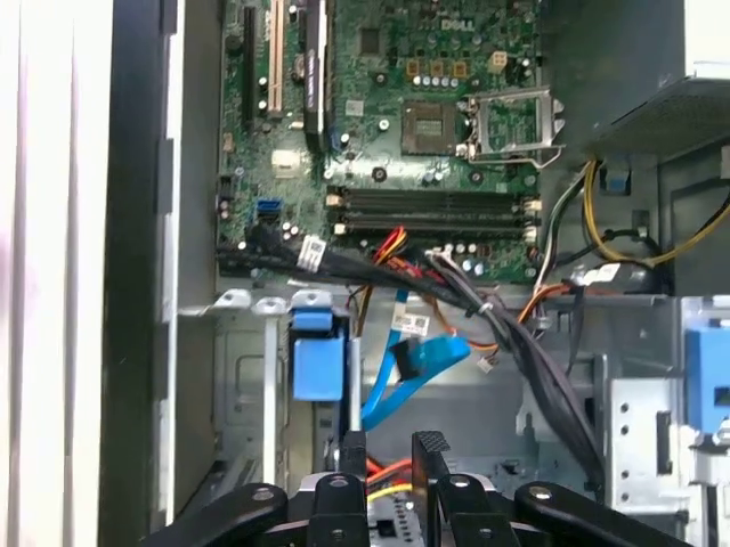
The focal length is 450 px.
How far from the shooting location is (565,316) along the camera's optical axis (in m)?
0.313

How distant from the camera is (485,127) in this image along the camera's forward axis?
34.5 centimetres

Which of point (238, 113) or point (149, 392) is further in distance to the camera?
point (238, 113)

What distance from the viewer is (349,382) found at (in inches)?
8.22

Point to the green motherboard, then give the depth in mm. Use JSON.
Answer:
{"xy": [434, 114], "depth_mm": 348}

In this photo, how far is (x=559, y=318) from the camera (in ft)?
1.039

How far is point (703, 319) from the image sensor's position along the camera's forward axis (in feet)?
0.669

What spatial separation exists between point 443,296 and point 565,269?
0.438 feet

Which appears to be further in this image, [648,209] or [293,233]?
[648,209]

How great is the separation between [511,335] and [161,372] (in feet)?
0.648

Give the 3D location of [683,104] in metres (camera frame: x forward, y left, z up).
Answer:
(0.245, -0.176, 0.095)

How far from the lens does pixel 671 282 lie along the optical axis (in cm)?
34.5

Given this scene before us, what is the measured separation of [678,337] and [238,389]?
0.283m

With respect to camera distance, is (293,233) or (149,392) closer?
(149,392)

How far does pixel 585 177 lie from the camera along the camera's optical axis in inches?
13.37

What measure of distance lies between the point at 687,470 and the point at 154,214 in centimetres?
25.8

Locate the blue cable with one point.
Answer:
(402, 396)

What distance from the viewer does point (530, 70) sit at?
0.354 metres

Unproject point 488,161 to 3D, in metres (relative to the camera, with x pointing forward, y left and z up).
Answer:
(0.343, -0.096, 0.089)
